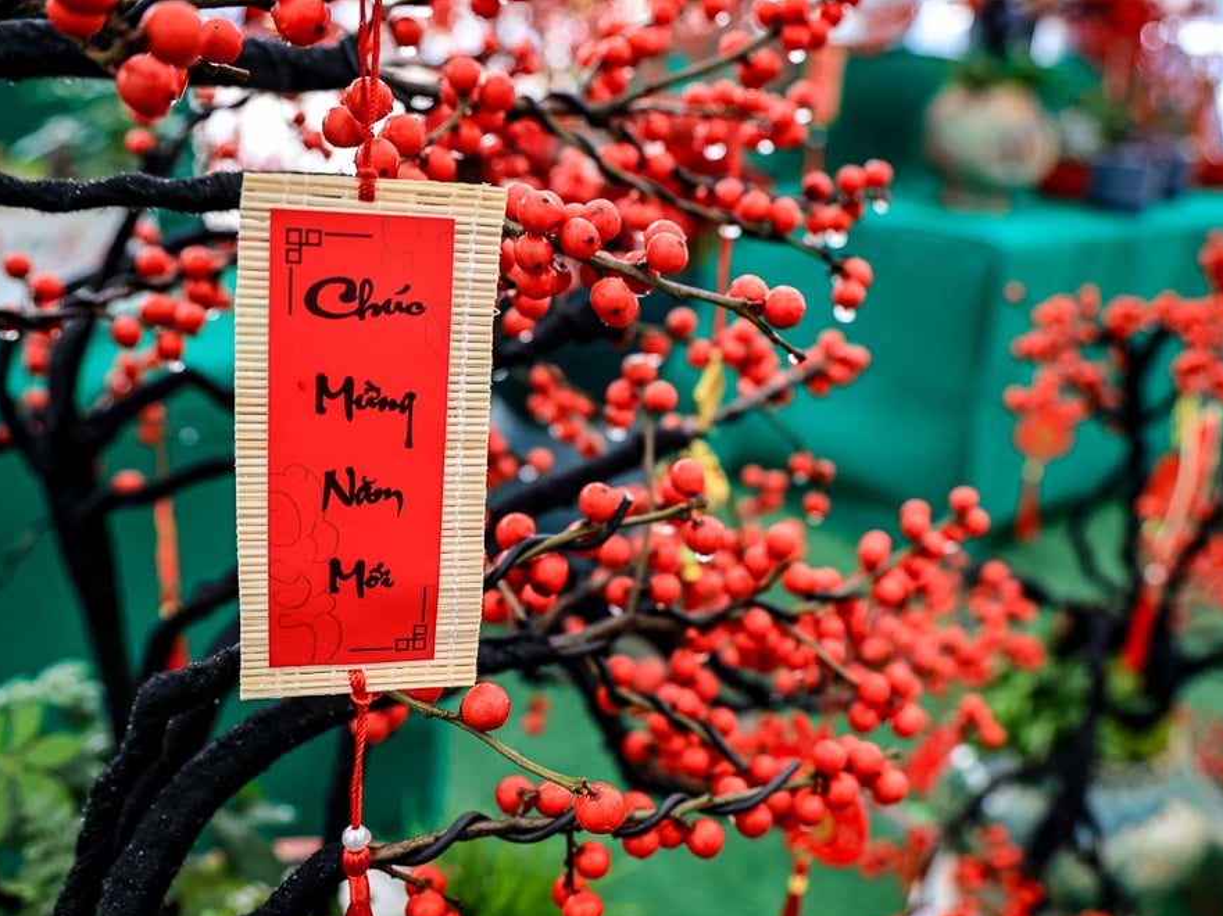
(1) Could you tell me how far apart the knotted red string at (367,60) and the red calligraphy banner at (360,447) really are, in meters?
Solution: 0.086
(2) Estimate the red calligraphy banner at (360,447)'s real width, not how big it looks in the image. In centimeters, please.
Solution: 5.3
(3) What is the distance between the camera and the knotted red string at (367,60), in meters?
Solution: 0.314
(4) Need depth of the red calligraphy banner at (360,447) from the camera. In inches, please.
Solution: 12.1
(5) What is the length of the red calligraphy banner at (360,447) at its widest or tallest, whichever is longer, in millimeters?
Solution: 109
